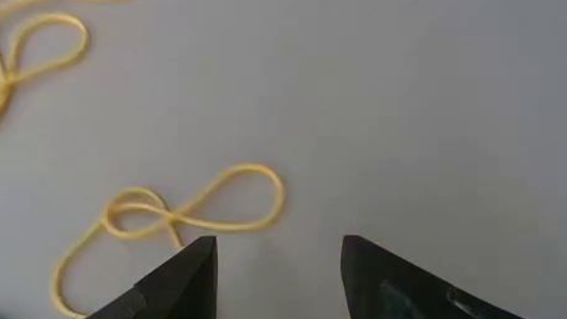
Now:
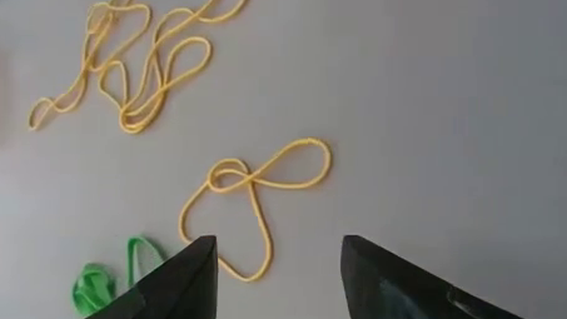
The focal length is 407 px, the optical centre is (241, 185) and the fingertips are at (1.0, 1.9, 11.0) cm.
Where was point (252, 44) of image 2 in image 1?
[152, 36]
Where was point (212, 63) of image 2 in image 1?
[90, 53]
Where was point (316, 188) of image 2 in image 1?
[267, 229]
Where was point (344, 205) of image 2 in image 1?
[306, 253]
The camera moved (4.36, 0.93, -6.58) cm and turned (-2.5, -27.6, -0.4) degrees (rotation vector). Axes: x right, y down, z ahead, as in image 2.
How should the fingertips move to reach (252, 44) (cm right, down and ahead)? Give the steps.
Match in image 1: (152, 36)
Lens distortion: small
With the camera's turn undone = (152, 36) rotated by (2.5, 27.6, 0.4) degrees = (353, 13)
Parallax in x = 353 - 252 = 101 px
Pixels from centre = 353 - 241 = 112 px
Depth = (focal length * move right - pixels from centre * move ahead) / parallax = (407 * 4.36 - 112 * (-6.58)) / 101 = (1774.52 - (-736.96)) / 101 = 2511.48 / 101 = 24.9 cm
Right of the camera = (x - centre x) * depth / focal length = (252 - 241) * 24.9 / 407 = 0.7 cm
Down from the camera = (y - centre y) * depth / focal length = (44 - 185) * 24.9 / 407 = -8.6 cm
Offset = (right, down, depth) - fingertips = (0.7, -8.6, 24.9) - (1.0, 1.9, 11.0) = (-0.3, -10.5, 13.9) cm
Would closing now pinch that exact spot? no
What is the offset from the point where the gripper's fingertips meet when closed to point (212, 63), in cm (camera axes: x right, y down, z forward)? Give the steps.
Match in image 1: (90, 53)
Lens distortion: small
With the camera's turn undone = (90, 53) rotated by (2.5, 27.6, 0.4) degrees = (293, 40)
Parallax in x = 293 - 212 = 81 px
Pixels from centre = 293 - 241 = 52 px
Depth = (focal length * move right - pixels from centre * move ahead) / parallax = (407 * 4.36 - 52 * (-6.58)) / 81 = (1774.52 - (-342.16)) / 81 = 2116.68 / 81 = 26.1 cm
Right of the camera = (x - centre x) * depth / focal length = (212 - 241) * 26.1 / 407 = -1.9 cm
Down from the camera = (y - centre y) * depth / focal length = (63 - 185) * 26.1 / 407 = -7.8 cm
Offset = (right, down, depth) - fingertips = (-1.9, -7.8, 26.1) - (1.0, 1.9, 11.0) = (-2.9, -9.7, 15.1) cm
Would closing now pinch that exact spot? no
